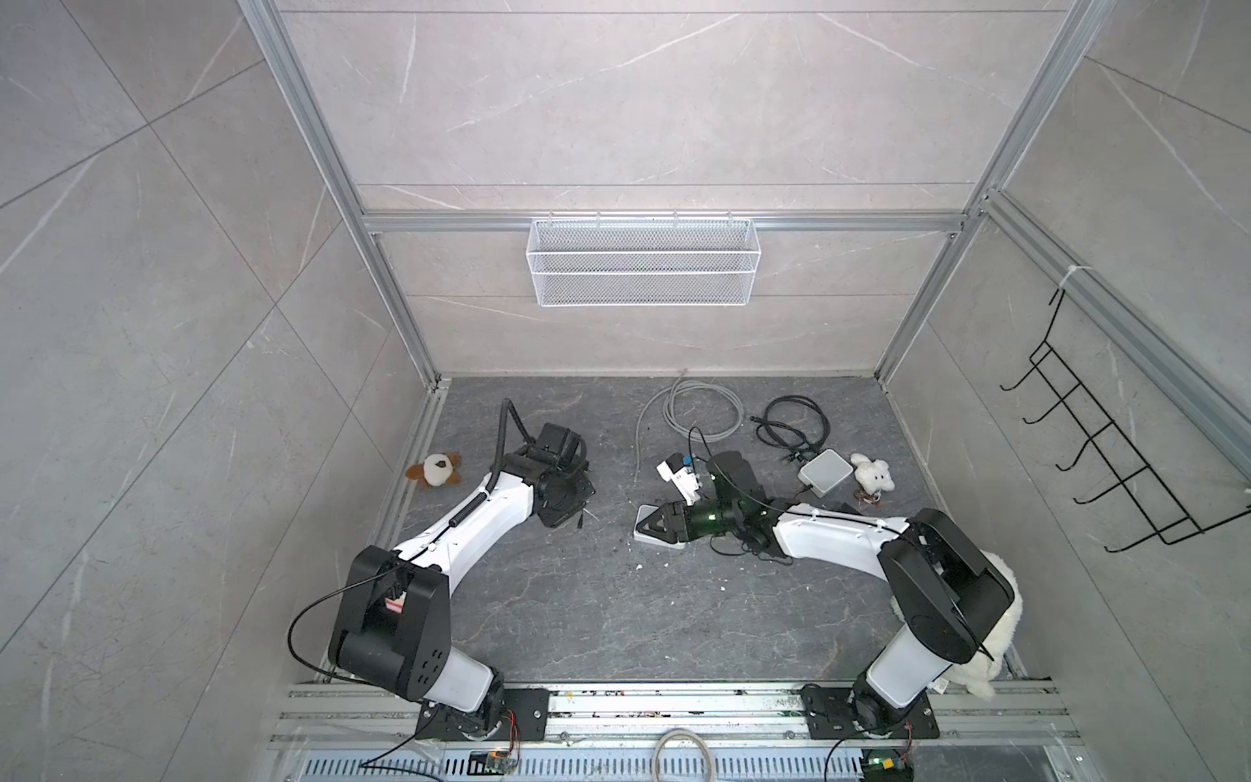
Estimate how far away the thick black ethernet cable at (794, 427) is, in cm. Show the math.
Edges: (769, 402), (819, 452)
Real size ≈ 17.0 cm
Apparent size = √((819 - 769)² + (452 - 402)²) = 71 px
Focal length ≈ 480 px
Depth = focal length × real size / apparent size = 480 × 17.0 / 71 = 114.9 cm
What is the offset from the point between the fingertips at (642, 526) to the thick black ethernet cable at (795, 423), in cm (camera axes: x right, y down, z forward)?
36.7, -17.9, 28.5
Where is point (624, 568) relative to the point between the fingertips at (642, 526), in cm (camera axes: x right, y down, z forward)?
-3.4, 9.5, 6.1
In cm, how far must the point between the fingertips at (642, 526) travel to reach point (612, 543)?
12.3
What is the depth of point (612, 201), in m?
0.926
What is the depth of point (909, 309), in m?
1.120
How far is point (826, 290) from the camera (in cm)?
108.5
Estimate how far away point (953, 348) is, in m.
1.037
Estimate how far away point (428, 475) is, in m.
1.010
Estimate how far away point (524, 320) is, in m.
1.149
